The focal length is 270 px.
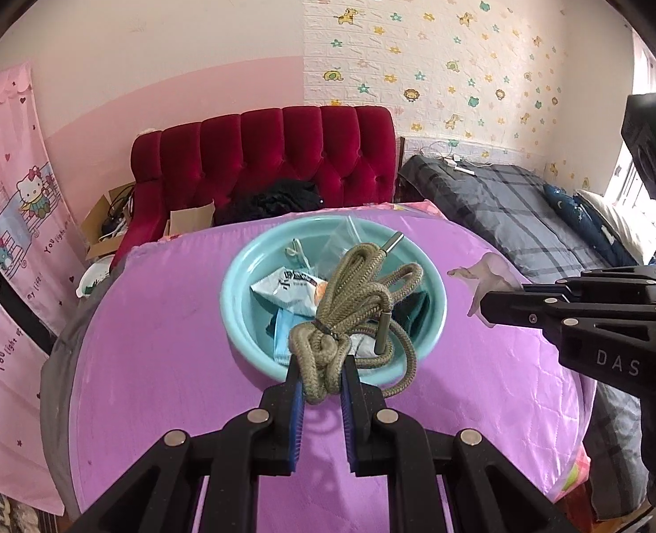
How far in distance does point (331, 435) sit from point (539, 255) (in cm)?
109.6

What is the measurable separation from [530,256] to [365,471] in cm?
113.2

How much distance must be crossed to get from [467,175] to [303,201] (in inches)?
36.25

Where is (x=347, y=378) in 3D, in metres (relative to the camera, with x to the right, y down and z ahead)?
(0.008, 0.043, 0.098)

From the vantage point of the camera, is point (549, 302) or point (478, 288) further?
point (478, 288)

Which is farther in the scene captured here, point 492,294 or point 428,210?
point 428,210

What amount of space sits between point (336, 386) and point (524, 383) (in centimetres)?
36.6

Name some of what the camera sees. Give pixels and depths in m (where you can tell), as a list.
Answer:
- bundled olive-green cord (351, 297)
- teal basin (236, 315): 0.291 m

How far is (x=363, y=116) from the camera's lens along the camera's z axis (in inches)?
45.43

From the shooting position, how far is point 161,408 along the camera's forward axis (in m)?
0.271

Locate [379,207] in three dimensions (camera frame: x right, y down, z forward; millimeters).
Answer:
(128, -148, 664)

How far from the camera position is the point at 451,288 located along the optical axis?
43.5cm

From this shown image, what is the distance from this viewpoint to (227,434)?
6.4 cm

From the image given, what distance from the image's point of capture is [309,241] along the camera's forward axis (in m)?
0.416

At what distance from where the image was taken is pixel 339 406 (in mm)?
300

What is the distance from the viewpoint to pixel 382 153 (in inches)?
47.91

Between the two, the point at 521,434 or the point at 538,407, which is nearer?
the point at 521,434

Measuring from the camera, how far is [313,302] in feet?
1.098
